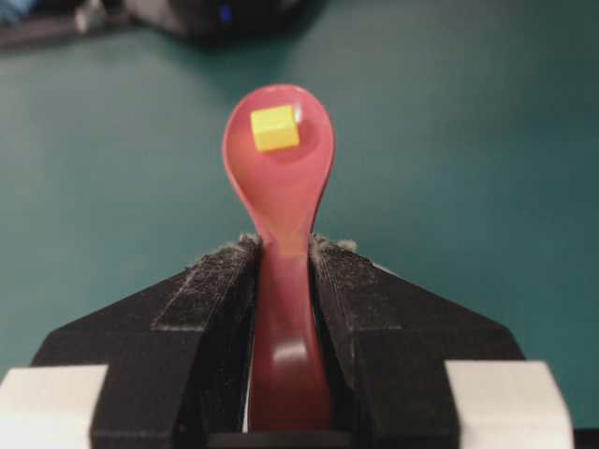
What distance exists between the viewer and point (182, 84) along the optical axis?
1.829 feet

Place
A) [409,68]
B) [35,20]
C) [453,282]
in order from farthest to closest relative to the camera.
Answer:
[35,20], [409,68], [453,282]

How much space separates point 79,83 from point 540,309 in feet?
1.484

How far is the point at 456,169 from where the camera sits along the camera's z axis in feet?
1.505

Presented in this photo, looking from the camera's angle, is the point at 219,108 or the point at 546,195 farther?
the point at 219,108

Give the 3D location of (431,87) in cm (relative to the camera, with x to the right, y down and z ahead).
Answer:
(11.4, -12.3, 51.1)

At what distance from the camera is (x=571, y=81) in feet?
1.620

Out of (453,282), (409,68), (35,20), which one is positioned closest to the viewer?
(453,282)

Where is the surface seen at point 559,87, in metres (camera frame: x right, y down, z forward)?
(0.213, -0.118, 0.491)

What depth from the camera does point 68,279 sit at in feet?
1.476

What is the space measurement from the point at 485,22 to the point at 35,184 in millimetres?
419

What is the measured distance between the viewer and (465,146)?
471 mm

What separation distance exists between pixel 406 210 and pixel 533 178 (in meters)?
0.095

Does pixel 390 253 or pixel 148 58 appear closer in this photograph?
pixel 390 253

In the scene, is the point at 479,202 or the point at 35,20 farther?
the point at 35,20

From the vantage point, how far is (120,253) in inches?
17.99

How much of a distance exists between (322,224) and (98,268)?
0.169m

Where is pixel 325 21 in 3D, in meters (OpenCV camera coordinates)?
(0.028, -0.203, 0.581)

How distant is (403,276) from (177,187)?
0.642ft

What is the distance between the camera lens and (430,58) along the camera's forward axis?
1.743 feet

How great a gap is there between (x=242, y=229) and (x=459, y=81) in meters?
0.224

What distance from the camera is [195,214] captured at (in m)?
0.469

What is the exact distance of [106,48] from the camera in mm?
605
